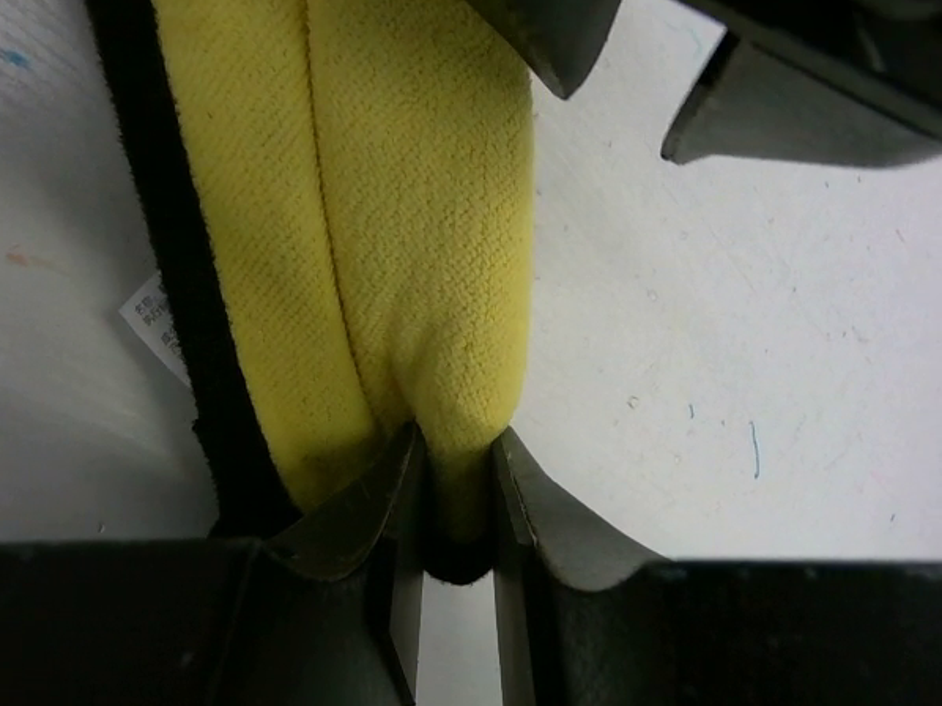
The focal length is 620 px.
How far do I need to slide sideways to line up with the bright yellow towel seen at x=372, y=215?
left: 1.6 cm
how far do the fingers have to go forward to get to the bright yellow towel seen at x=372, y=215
1.6 cm
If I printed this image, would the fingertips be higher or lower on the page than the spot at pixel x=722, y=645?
higher
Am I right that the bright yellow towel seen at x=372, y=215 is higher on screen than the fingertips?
yes
